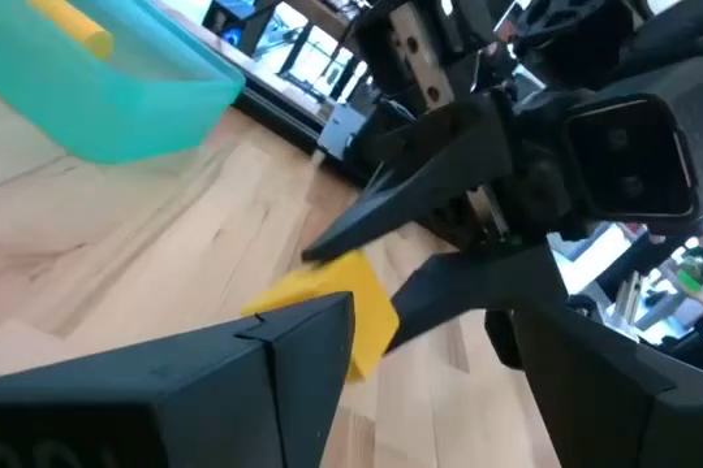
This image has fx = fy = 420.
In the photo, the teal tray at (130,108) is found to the left of the gripper.
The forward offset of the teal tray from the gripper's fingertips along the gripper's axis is 6 inches.
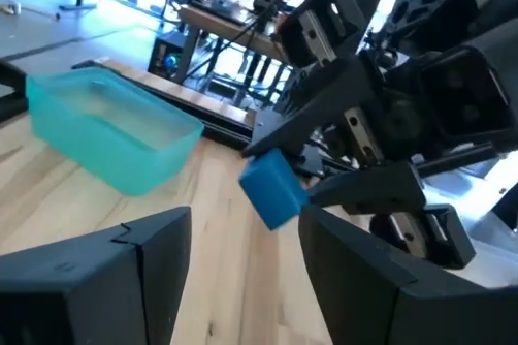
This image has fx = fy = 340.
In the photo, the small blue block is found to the right of the gripper.
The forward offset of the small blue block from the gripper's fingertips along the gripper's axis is 2 inches.
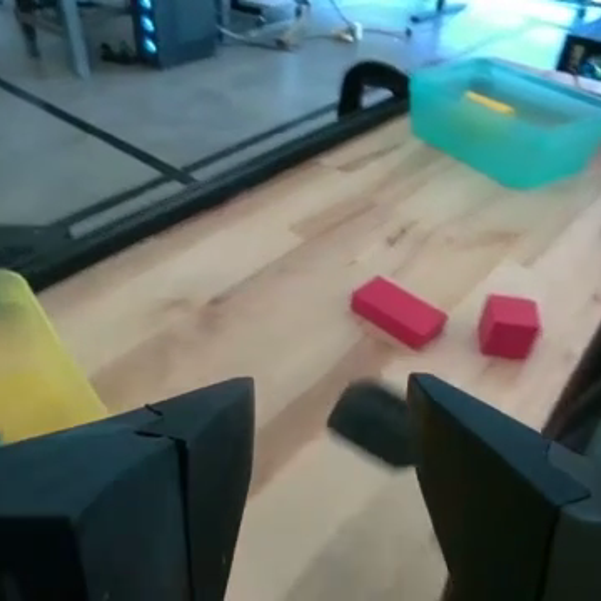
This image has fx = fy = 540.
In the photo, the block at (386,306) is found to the right of the gripper.
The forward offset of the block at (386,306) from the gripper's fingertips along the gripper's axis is 10 inches.
